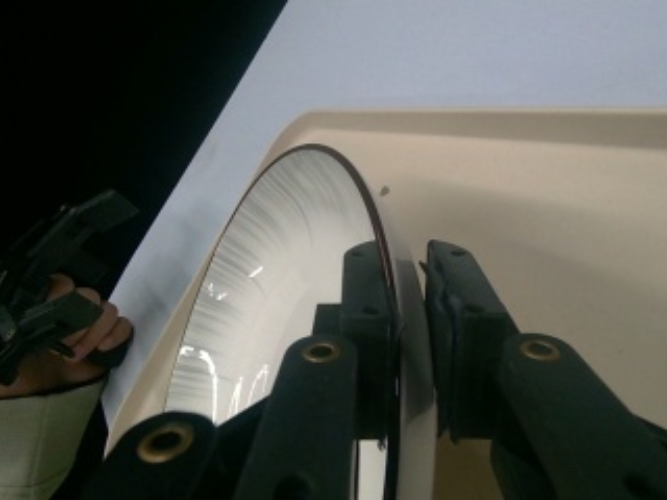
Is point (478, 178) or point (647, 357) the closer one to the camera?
point (647, 357)

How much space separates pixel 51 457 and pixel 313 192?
0.341 meters

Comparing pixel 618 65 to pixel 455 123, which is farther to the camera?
pixel 455 123

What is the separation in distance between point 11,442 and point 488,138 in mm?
391

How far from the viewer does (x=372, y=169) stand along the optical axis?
0.796 ft

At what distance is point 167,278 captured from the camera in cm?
39.0

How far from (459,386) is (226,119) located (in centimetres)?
43.8

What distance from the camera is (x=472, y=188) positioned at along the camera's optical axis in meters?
0.185

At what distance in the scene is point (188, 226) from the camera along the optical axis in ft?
1.333

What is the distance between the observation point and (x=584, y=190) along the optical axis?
0.483ft

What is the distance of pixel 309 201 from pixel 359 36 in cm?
20.9

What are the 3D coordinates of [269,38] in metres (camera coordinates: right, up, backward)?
(-0.065, 0.220, -0.474)

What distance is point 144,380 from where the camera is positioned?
314 mm

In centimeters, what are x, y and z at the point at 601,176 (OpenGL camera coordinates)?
(9.0, 2.5, -14.5)

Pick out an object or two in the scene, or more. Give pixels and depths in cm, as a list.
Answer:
- tray (603, 228): 13.7 cm

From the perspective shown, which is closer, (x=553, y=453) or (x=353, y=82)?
(x=553, y=453)

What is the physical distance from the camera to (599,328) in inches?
4.98

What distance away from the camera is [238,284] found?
8.47 inches
